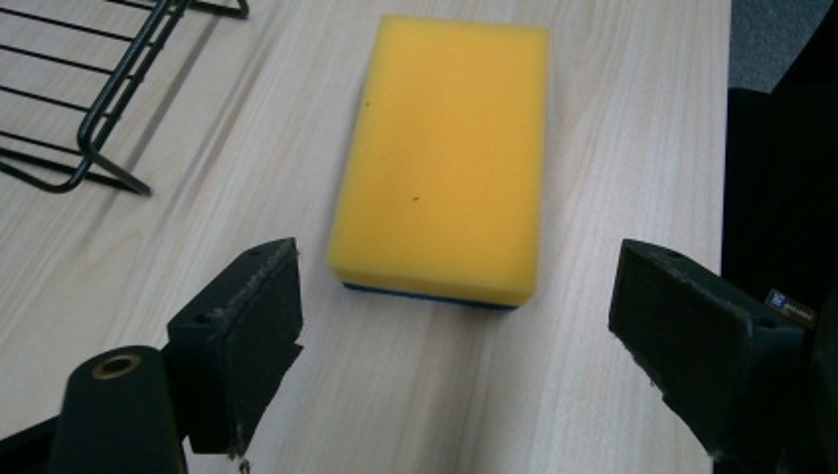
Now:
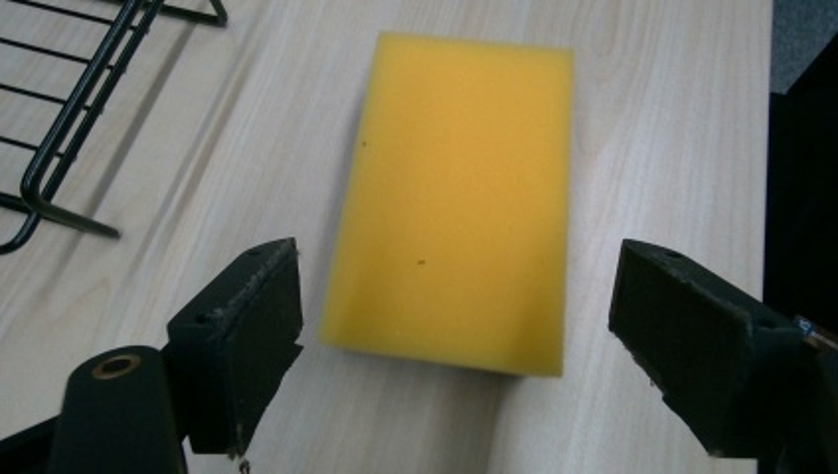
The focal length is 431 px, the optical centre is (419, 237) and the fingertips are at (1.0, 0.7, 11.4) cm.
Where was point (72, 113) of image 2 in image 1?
[118, 81]
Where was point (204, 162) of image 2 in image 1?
[227, 131]
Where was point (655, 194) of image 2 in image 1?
[626, 159]
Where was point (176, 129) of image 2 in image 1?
[202, 104]
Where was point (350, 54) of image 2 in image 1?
[357, 41]
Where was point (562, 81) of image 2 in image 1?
[539, 53]
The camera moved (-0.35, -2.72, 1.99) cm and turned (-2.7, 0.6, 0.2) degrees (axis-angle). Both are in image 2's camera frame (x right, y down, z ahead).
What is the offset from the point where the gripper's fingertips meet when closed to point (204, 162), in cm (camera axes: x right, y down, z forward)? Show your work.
Same point in image 1: (227, 131)
Lens distortion: small
Corrected for the turn = (227, 131) rotated by (2.7, -0.6, -0.2) degrees = (219, 109)
Parallax in y = 109 - 162 = -53 px
Pixels from centre = 109 - 237 = -128 px
Depth = (focal length * move down - pixels from centre * move ahead) / parallax = (431 * (-2.72) - (-128) * 1.99) / (-53) = (-1172.32 - (-254.72)) / (-53) = -917.6 / (-53) = 17.3 cm
Right of the camera = (x - centre x) * depth / focal length = (204 - 419) * 17.3 / 431 = -8.6 cm
Down from the camera = (y - centre y) * depth / focal length = (162 - 237) * 17.3 / 431 = -3.0 cm
Offset = (right, down, depth) - fingertips = (-8.6, -3.0, 17.3) - (1.0, 0.7, 11.4) = (-9.6, -3.7, 5.9) cm
If I closed now, would that point be between the fingertips? no
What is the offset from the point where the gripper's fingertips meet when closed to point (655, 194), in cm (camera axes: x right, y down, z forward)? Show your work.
Same point in image 1: (626, 159)
Lens distortion: small
Corrected for the turn = (626, 159) rotated by (2.7, -0.6, -0.2) degrees = (622, 138)
Parallax in y = 138 - 194 = -56 px
Pixels from centre = 138 - 237 = -99 px
Depth = (focal length * move down - pixels from centre * move ahead) / parallax = (431 * (-2.72) - (-99) * 1.99) / (-56) = (-1172.32 - (-197.01)) / (-56) = -975.31 / (-56) = 17.4 cm
Right of the camera = (x - centre x) * depth / focal length = (655 - 419) * 17.4 / 431 = 9.5 cm
Down from the camera = (y - centre y) * depth / focal length = (194 - 237) * 17.4 / 431 = -1.7 cm
Offset = (right, down, depth) - fingertips = (9.5, -1.7, 17.4) - (1.0, 0.7, 11.4) = (8.5, -2.4, 6.0) cm
If I closed now, would that point be between the fingertips? no
